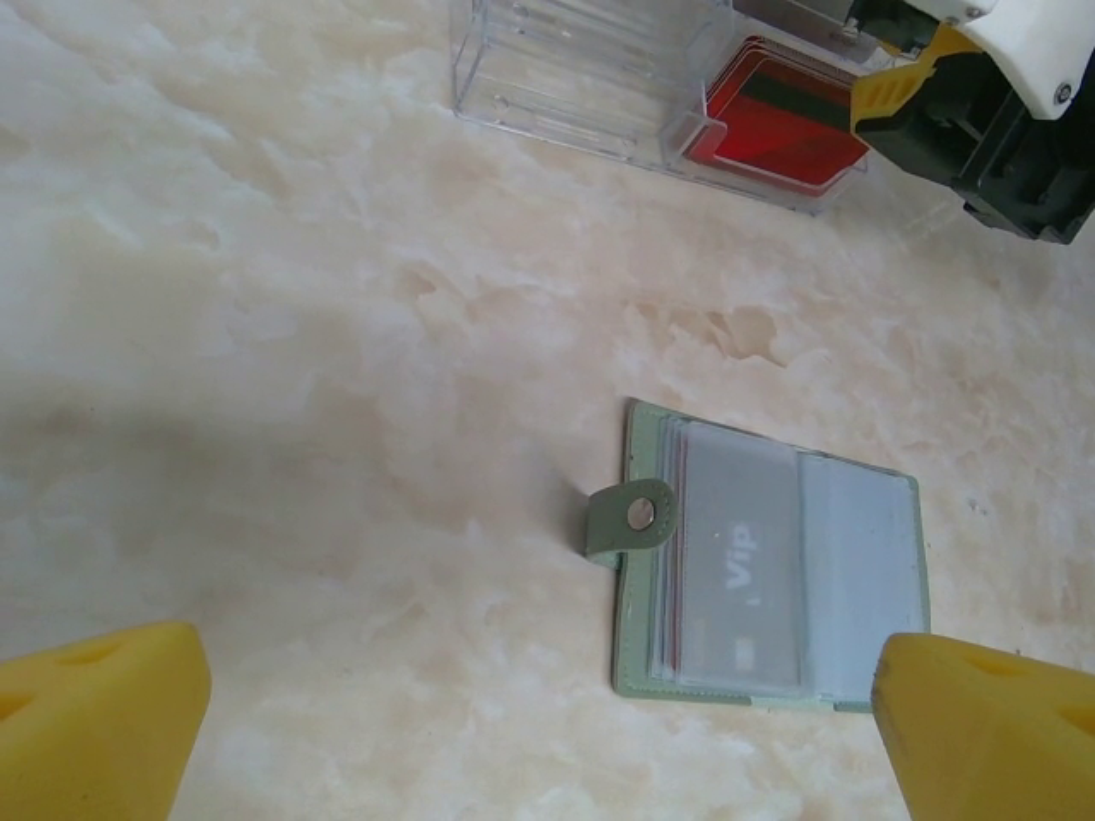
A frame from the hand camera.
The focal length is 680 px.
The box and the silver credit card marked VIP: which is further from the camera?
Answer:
the box
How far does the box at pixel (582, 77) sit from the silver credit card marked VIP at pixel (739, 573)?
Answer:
21.8 cm
